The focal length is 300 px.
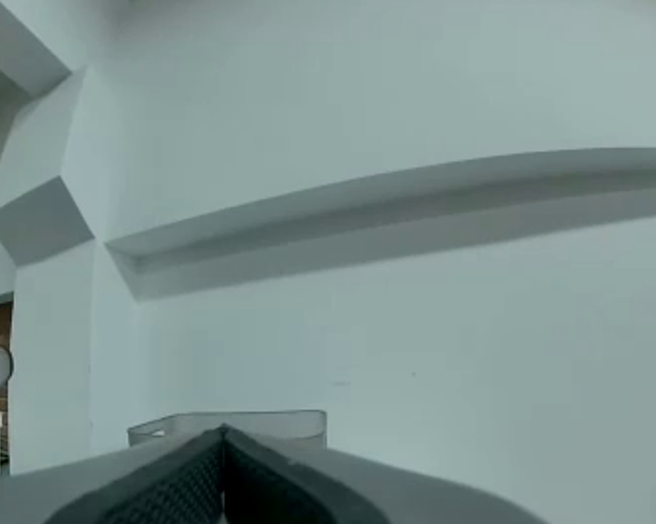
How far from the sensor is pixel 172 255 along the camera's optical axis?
813mm

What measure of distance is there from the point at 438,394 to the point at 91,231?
3.210 feet

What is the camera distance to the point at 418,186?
2.525 ft

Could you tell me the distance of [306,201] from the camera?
735 millimetres

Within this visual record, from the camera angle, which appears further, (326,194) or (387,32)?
(387,32)

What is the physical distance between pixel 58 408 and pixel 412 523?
0.876 m

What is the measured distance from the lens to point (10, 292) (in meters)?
0.672

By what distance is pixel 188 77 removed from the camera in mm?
854

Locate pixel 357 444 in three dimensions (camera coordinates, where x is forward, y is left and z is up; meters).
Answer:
(0.648, -0.091, -0.420)

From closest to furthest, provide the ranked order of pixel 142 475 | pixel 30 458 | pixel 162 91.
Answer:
pixel 142 475, pixel 30 458, pixel 162 91

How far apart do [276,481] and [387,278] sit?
28.33 inches

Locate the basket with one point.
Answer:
(284,426)

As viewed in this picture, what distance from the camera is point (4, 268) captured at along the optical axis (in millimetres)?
700

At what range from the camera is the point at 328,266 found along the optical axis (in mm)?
785

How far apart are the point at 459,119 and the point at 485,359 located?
0.565 metres

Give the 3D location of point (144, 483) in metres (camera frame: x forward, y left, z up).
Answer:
(0.050, 0.040, -0.054)

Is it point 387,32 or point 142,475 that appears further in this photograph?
point 387,32

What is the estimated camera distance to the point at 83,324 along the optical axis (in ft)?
1.844
